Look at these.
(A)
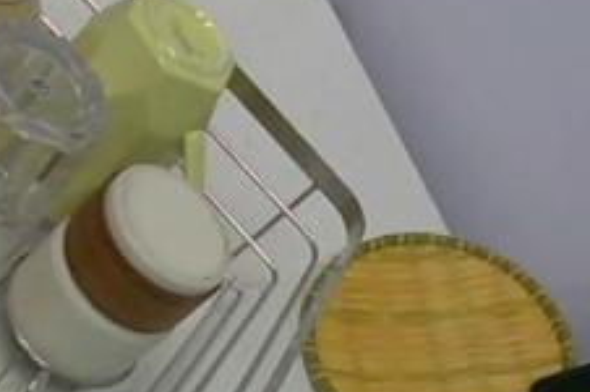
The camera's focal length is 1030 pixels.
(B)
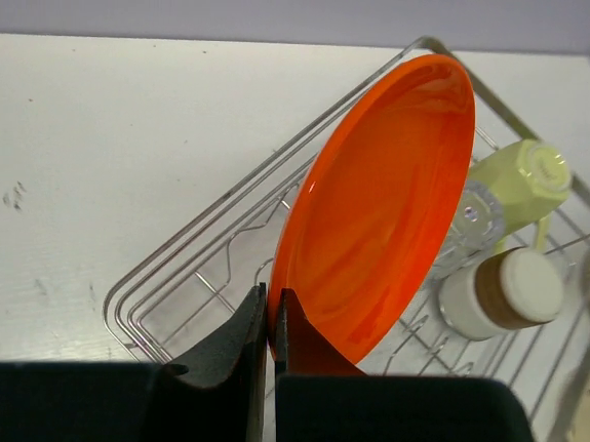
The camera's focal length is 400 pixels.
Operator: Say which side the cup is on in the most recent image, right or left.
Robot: right
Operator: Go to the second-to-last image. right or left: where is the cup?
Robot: left
